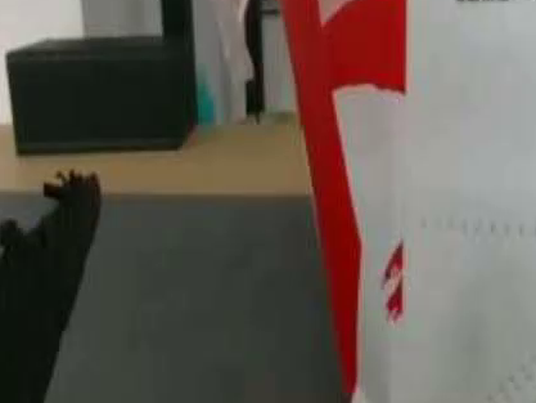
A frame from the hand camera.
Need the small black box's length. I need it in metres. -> Roughly 0.213 meters.
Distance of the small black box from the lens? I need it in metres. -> About 0.737 meters from the camera.
